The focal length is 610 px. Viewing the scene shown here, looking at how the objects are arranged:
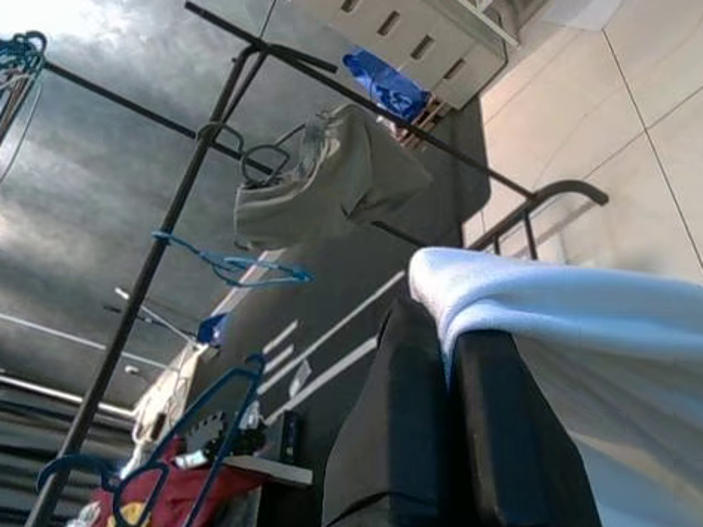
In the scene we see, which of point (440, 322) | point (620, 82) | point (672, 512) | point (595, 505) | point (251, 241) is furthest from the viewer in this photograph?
point (620, 82)

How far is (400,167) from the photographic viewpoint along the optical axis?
1.10 m

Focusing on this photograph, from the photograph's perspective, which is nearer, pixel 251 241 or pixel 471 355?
pixel 471 355

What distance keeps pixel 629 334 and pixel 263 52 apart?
1.12 meters

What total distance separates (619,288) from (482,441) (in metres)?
0.05

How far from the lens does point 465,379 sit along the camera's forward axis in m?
0.07

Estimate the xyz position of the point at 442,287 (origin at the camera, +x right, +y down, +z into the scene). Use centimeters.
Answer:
(1.4, 0.4, 9.2)

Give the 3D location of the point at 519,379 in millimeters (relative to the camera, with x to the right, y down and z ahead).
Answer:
(21, 15, 74)

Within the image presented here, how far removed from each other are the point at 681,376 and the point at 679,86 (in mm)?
1452

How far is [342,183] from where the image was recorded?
106.6 cm

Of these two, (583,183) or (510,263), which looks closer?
(510,263)

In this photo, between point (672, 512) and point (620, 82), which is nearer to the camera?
point (672, 512)

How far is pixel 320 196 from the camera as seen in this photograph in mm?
1069

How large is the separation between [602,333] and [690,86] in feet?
4.75

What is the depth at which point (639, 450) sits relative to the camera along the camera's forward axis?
11.0 centimetres

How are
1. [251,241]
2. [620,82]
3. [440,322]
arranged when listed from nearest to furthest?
[440,322]
[251,241]
[620,82]

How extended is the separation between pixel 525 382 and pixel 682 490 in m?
0.06

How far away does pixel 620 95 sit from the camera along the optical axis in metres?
1.46

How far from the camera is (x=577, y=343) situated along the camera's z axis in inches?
3.66

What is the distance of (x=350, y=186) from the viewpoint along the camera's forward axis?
1070 millimetres

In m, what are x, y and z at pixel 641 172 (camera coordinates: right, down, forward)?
(0.652, -0.204, 1.293)

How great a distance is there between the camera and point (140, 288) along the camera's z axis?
761 mm
